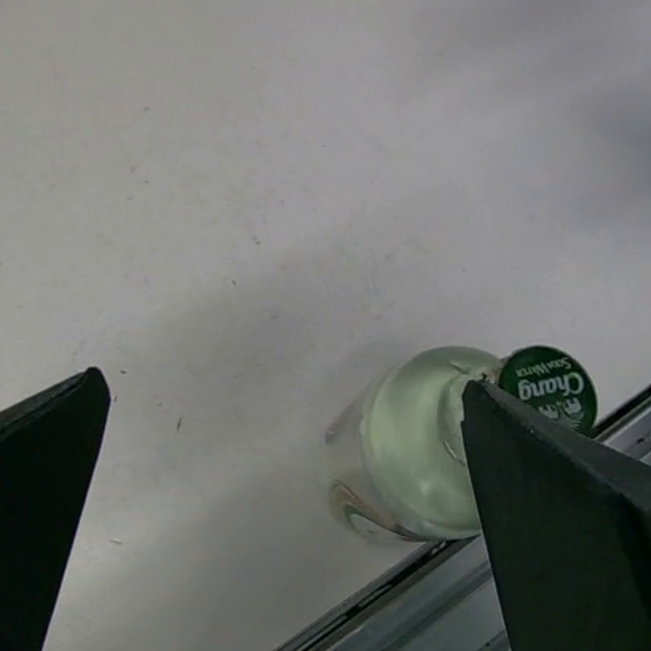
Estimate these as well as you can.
Question: distance left right from fingers to the bottle near <399, 487> (centimeters)?
Answer: Measured left/right from the fingertips, the bottle near <399, 487> sits 3.6 centimetres to the right.

Question: How far does the hand need to go straight ahead to be even with the bottle near <399, 487> (centimeters)?
Answer: Projected onto the approach axis, the distance from the fingertips to the bottle near <399, 487> comes to 0.6 centimetres.

